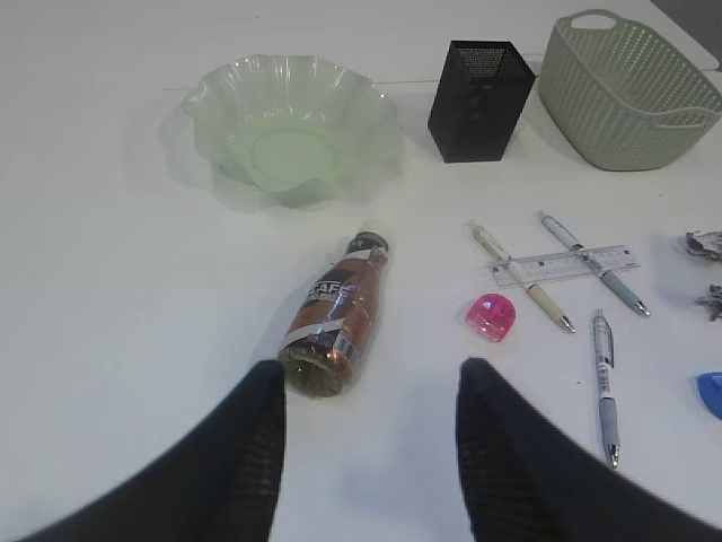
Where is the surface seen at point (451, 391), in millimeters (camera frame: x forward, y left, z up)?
(445, -72, -111)

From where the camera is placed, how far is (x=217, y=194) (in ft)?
1.789

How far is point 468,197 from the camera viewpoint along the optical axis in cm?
59.9

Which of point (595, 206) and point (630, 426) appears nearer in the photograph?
point (630, 426)

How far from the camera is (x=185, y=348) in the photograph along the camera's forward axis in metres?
0.434

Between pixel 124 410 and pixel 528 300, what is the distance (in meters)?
0.351

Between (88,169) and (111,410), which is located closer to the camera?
(111,410)

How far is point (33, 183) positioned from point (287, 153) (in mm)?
241

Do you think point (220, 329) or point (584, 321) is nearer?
point (220, 329)

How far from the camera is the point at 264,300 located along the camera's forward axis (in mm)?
474

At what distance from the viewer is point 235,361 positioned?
433 mm

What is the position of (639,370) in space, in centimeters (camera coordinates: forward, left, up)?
(48.5, -24.0, -10.2)

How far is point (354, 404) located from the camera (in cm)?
42.5

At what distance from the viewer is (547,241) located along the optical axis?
0.574 m

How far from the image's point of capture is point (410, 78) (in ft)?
2.409

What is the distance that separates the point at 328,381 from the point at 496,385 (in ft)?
1.011

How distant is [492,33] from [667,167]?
1.077 feet

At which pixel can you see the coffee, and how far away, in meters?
[335, 313], 0.406 meters
